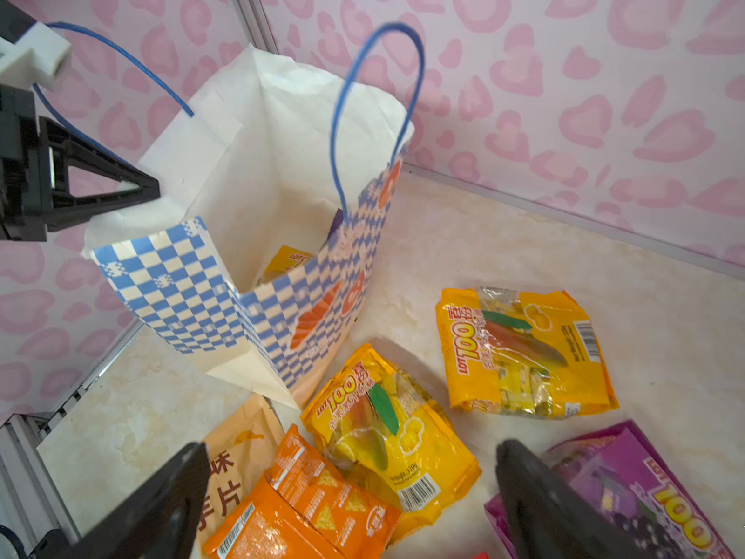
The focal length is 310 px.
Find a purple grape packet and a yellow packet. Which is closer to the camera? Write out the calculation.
Purple grape packet: at (608, 462), depth ≈ 27.1 cm
Yellow packet: at (524, 357), depth ≈ 33.6 cm
Compare the depths: 27.1 < 33.6
Closer to the camera: purple grape packet
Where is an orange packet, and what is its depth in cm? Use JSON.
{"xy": [353, 519], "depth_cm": 28.9}
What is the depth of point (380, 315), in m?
0.462
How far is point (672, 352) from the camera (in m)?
0.360
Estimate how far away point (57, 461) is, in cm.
46.4
